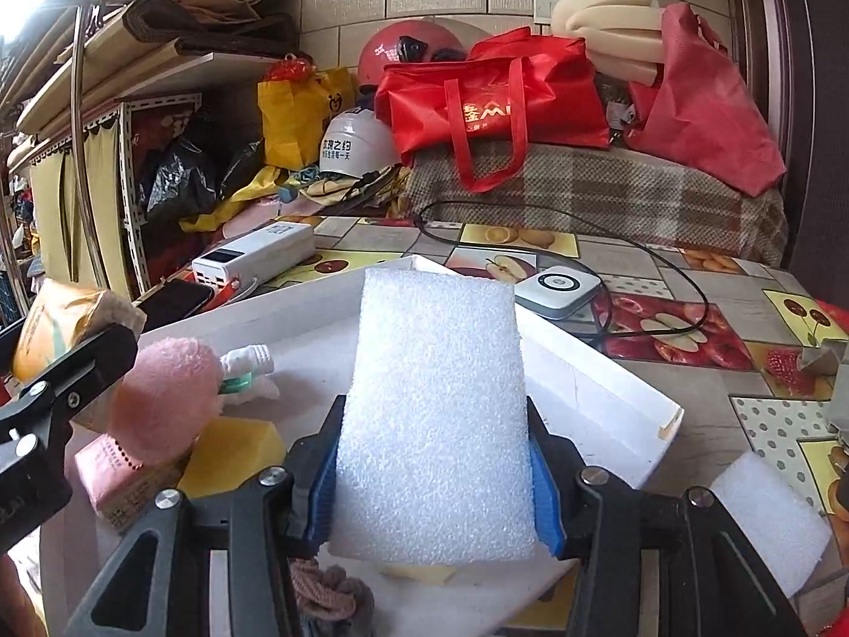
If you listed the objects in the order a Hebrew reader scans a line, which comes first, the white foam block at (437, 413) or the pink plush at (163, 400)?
The white foam block.
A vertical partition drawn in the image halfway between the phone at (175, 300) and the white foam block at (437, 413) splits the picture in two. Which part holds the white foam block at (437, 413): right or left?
Right.
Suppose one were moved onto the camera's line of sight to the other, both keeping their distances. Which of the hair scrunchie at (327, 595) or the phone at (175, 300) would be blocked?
The phone.
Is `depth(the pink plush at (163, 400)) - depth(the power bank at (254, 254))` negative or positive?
Negative.
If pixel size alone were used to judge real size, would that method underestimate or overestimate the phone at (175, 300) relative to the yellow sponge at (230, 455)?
Underestimate.
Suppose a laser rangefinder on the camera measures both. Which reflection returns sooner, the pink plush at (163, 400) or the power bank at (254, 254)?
The pink plush.
